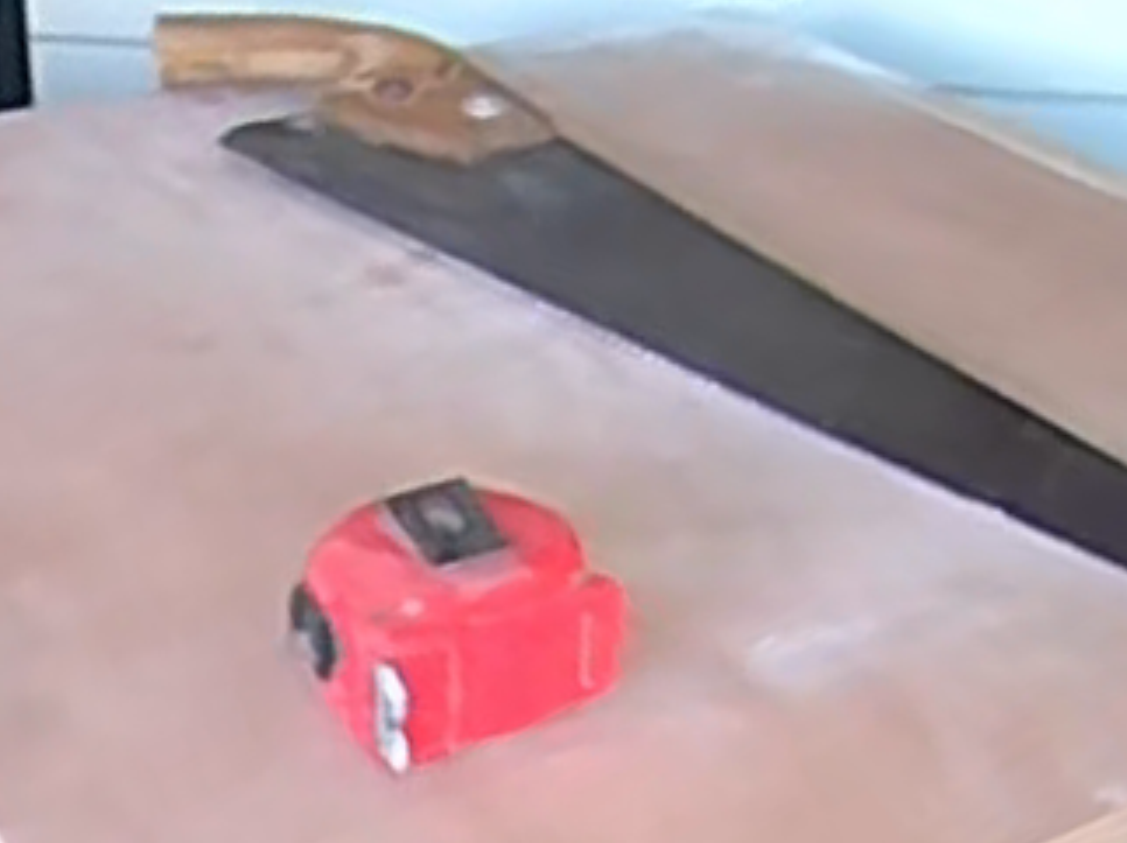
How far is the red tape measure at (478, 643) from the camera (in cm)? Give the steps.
Edge pixels: (321, 694), (613, 577)
Physical span ≈ 7.2 cm
Span in pixels = √((613 − 321)² + (694 − 577)²) = 315 px
Focal length ≈ 2120 px
Depth = focal length × physical span / span in pixels = 2120 × 7.2 / 315 = 48.5 cm
